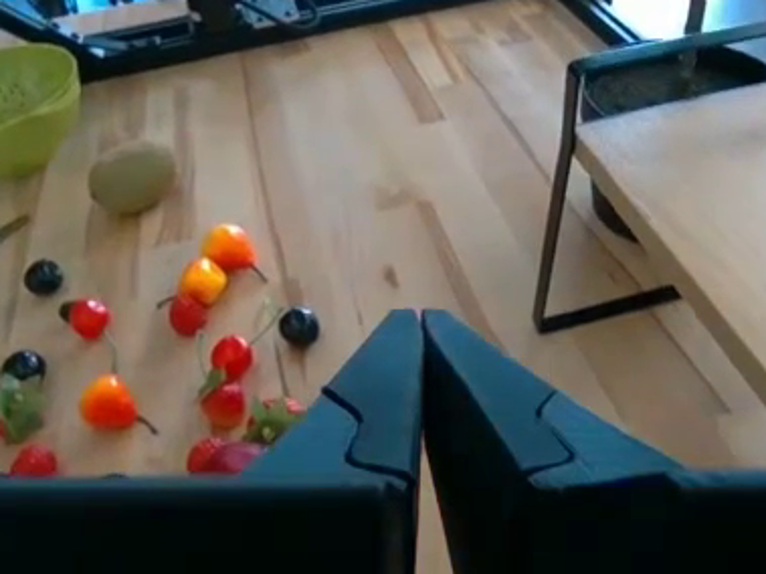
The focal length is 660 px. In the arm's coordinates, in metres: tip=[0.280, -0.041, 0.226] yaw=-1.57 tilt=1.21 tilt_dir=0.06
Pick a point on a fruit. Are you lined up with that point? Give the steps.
Fruit: at (41, 277)
Spot straight below the gripper: below the image
Error right in the image: about -0.269 m
Error up in the image: about 0.251 m
Image right, in the arm's axes = (cos(yaw), sin(yaw)) = (cos(-1.57), sin(-1.57)) = (0.001, -1.000)
Image up, in the arm's axes = (-sin(yaw), cos(yaw)) = (1.000, 0.001)
Move = error right * image right + error up * image up = -0.269 * (0.001, -1.000) + 0.251 * (1.000, 0.001) = (0.251, 0.269) m
Goal = tip + move = (0.280, -0.041) + (0.251, 0.269) = (0.531, 0.228) m
Length of the move = sqrt(0.251^2 + 0.269^2) = 0.368 m
Lined up (within 0.02 m)? 0.368 >= 0.02, so no
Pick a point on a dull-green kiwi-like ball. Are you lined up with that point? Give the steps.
Dull-green kiwi-like ball: at (132, 174)
Spot straight below the gripper: below the image
Error right in the image: about -0.218 m
Error up in the image: about 0.333 m
Image right, in the arm's axes = (cos(yaw), sin(yaw)) = (cos(-1.57), sin(-1.57)) = (0.001, -1.000)
Image up, in the arm's axes = (-sin(yaw), cos(yaw)) = (1.000, 0.001)
Move = error right * image right + error up * image up = -0.218 * (0.001, -1.000) + 0.333 * (1.000, 0.001) = (0.333, 0.218) m
Goal = tip + move = (0.280, -0.041) + (0.333, 0.218) = (0.613, 0.177) m
Length of the move = sqrt(0.333^2 + 0.218^2) = 0.398 m
Lined up (within 0.02 m)? 0.398 >= 0.02, so no
